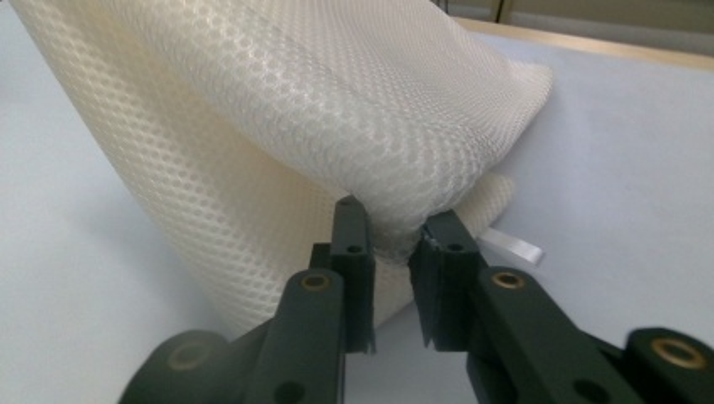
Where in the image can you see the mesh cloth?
[253, 127]

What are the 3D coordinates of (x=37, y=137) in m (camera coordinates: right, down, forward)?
(-0.229, -0.046, 0.261)

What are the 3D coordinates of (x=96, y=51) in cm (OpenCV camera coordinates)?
(-7.2, -4.1, 10.0)

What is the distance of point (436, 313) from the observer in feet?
0.248

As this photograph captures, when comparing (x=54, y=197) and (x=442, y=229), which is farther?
(x=54, y=197)

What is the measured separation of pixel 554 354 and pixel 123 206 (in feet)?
0.754

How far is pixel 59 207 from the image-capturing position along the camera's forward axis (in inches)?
8.44

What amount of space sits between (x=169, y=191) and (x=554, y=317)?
10.4 cm

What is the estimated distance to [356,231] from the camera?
8.3cm

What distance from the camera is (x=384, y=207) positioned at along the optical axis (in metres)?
0.098

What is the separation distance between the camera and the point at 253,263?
0.115 m

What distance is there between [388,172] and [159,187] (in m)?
0.069

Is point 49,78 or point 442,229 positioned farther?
point 49,78

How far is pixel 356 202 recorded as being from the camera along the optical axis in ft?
0.326

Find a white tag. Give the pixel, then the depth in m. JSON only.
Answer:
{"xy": [514, 246], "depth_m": 0.181}

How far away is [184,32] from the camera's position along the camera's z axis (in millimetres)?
93

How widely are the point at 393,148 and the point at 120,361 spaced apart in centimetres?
14.9

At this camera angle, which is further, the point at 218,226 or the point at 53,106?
the point at 53,106

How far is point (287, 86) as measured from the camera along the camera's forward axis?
94mm
